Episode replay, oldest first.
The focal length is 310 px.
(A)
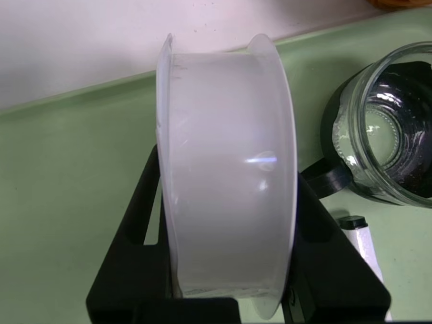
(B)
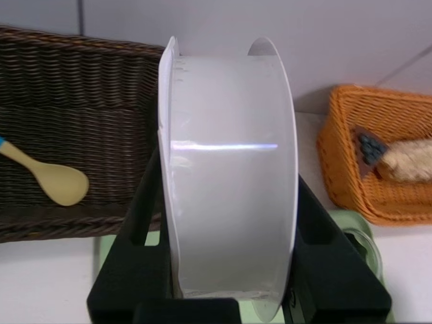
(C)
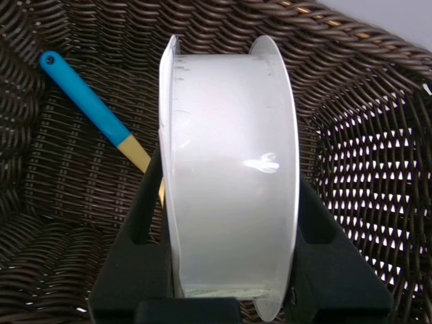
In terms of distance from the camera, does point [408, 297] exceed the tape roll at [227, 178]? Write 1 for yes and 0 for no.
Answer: 1
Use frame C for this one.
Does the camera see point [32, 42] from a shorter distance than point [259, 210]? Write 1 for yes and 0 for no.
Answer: 0
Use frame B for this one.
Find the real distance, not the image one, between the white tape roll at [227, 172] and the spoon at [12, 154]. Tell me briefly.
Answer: Roughly 34.0 centimetres in a straight line.
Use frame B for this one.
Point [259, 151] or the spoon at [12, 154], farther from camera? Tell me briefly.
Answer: The spoon at [12, 154] is more distant.
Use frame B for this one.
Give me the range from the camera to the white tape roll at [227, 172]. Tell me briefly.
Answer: That's 8.0 centimetres.
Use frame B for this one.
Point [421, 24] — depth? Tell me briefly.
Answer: 35.0 centimetres from the camera.
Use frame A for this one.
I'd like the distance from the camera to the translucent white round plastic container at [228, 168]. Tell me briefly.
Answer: The depth is 8.0 centimetres.
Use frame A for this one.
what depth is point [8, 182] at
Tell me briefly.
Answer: About 16.8 centimetres from the camera.
